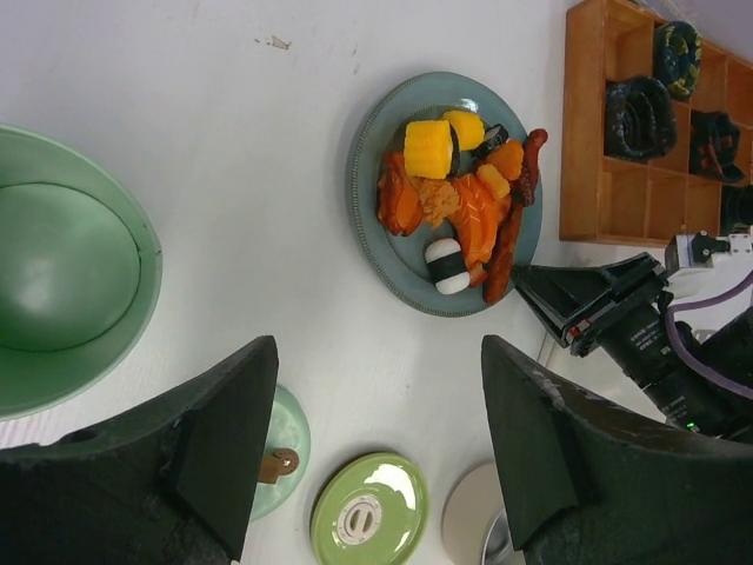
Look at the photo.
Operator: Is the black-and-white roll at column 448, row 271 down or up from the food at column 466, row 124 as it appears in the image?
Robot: down
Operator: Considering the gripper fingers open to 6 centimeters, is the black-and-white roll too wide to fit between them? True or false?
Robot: false
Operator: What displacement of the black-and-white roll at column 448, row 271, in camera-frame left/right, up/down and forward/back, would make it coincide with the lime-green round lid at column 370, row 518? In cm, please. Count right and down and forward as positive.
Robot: [-6.8, 21.6, 0.0]
